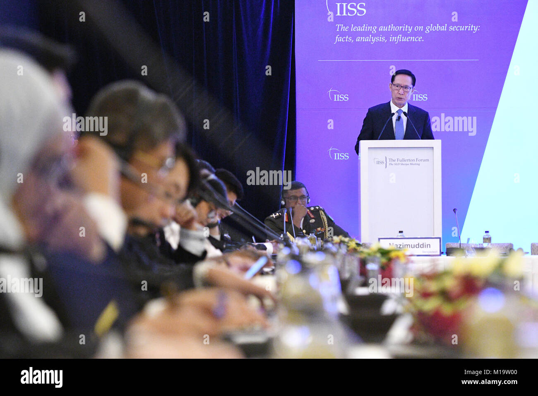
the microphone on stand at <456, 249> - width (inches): 3.3
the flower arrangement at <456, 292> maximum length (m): 0.350
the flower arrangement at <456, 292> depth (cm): 222.8
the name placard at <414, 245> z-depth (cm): 456.8
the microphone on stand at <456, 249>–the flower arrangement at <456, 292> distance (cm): 252.5
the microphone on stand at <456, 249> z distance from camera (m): 4.690
